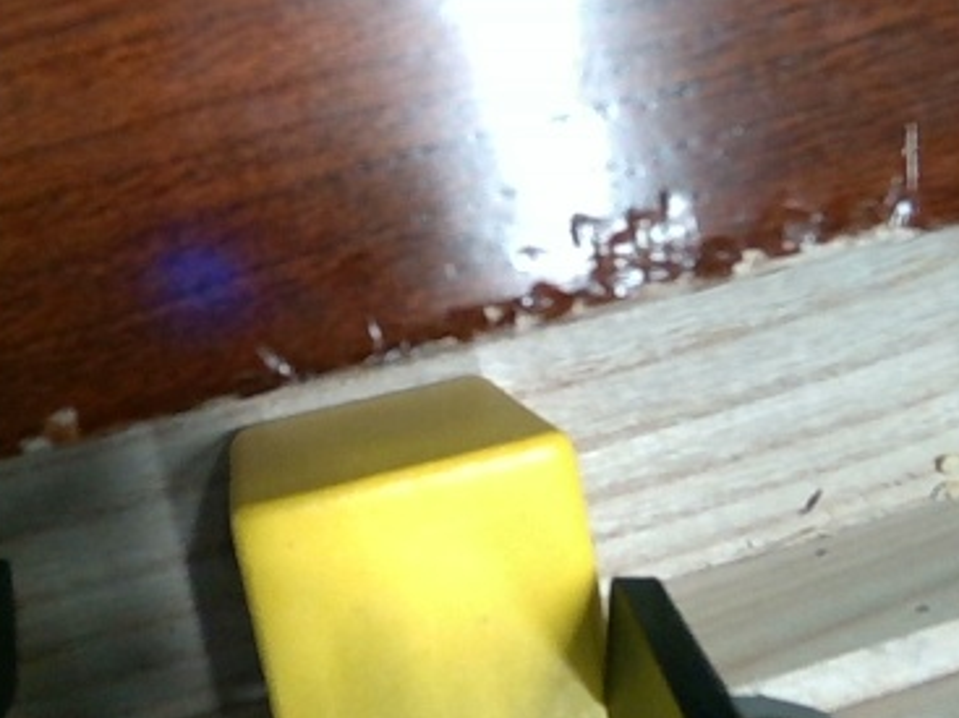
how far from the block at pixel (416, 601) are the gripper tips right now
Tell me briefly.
2.6 cm away.
